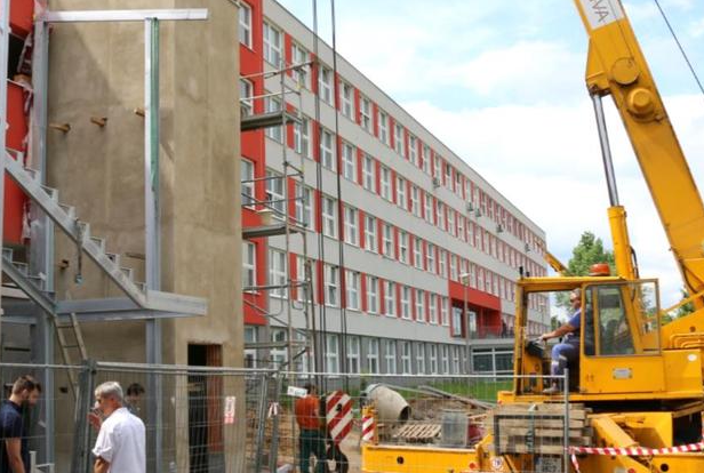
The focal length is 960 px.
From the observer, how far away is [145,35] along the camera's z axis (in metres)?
15.0

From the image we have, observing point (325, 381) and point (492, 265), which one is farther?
point (492, 265)

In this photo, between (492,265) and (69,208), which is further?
(492,265)

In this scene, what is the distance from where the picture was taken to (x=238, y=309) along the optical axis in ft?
54.5

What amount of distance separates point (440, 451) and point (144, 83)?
7717 millimetres

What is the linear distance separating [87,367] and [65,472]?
16.4 ft

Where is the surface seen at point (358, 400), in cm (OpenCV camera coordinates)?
(8, 231, 1351)

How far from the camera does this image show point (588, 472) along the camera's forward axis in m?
11.0

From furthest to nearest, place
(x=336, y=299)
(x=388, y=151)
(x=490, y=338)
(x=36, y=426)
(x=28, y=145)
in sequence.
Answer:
1. (x=490, y=338)
2. (x=388, y=151)
3. (x=336, y=299)
4. (x=28, y=145)
5. (x=36, y=426)

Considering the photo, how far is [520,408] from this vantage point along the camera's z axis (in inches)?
430

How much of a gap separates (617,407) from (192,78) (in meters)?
8.57

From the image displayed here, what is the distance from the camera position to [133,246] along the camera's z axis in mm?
15350

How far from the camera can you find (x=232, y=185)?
1683 cm

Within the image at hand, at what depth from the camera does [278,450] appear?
10.8 m

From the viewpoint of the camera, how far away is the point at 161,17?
14.8 m

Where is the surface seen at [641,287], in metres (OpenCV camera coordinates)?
(3.76, 0.66, 12.67)

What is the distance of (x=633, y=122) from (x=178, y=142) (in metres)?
7.14

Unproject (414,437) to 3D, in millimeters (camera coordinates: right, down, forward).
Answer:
(882, 2856, 13694)

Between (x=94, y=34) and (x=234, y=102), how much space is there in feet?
8.93

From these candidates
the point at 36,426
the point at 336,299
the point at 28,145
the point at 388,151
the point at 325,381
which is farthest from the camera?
the point at 388,151

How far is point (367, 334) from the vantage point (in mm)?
41832

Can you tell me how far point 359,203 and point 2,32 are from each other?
103ft

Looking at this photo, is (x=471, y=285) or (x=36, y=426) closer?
(x=36, y=426)
